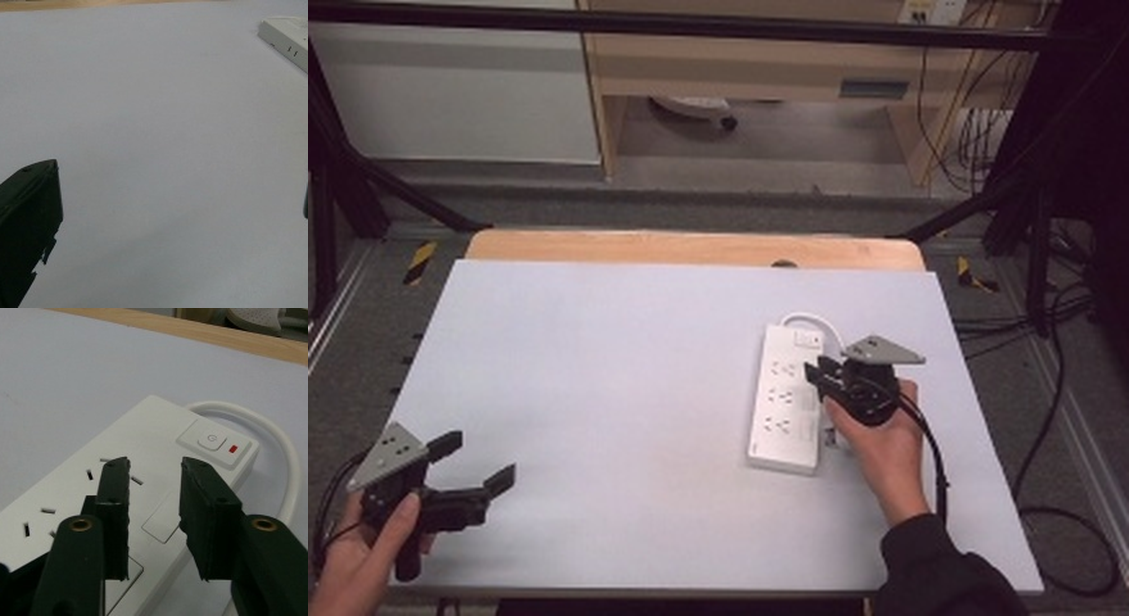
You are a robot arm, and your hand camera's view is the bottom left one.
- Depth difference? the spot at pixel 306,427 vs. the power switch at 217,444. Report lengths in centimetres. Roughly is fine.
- 5 cm
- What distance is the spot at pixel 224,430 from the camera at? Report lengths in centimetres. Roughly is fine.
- 18 cm
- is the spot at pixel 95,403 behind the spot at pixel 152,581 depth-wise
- Yep
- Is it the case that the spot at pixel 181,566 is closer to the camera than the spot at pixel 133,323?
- Yep
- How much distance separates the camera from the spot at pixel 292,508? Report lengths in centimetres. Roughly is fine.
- 13 cm
